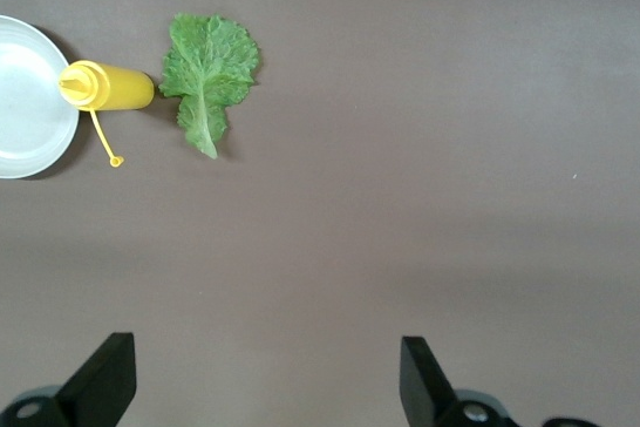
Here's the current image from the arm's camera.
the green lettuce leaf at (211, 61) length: 15.9 centimeters
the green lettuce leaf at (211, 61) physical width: 10.5 centimeters
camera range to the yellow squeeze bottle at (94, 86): 42.5 centimeters
